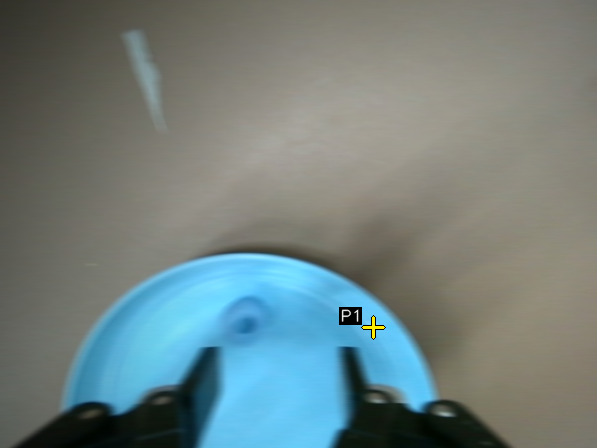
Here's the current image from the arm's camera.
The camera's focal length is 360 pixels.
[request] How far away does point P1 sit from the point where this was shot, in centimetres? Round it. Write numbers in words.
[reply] Nineteen centimetres.
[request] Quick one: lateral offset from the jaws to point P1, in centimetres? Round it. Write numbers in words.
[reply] Right: five centimetres.
